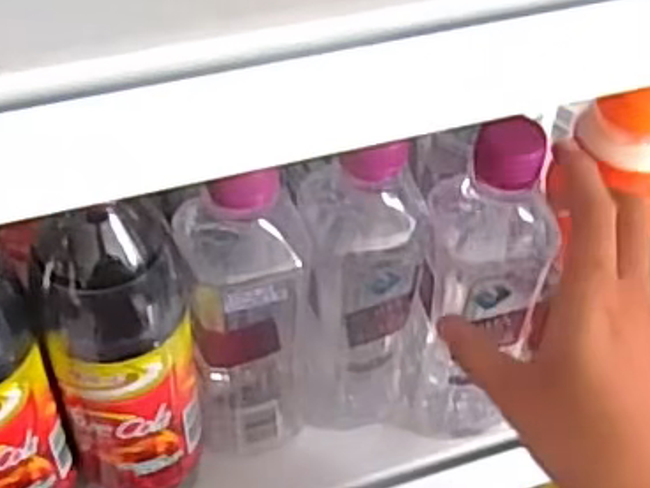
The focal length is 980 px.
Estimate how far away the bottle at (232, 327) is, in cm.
46.6
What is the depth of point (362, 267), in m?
0.460
